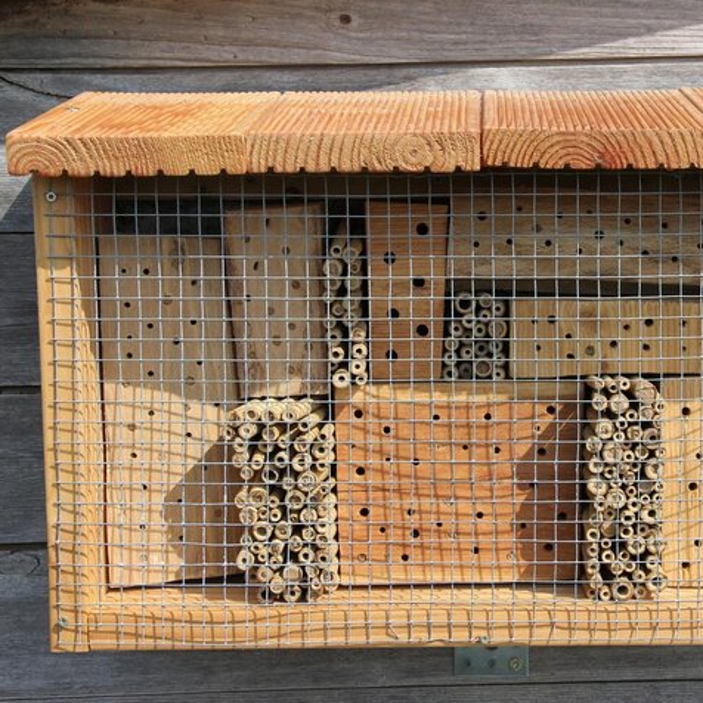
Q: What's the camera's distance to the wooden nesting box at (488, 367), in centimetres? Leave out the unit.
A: 94.0
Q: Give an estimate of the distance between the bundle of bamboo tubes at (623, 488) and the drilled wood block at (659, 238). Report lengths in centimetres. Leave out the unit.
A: 15.8
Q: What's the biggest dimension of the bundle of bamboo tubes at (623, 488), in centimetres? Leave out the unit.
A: 13.9
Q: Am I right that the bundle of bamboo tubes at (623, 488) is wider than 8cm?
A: Nope.
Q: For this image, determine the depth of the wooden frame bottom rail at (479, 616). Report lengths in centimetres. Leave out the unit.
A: 90.6
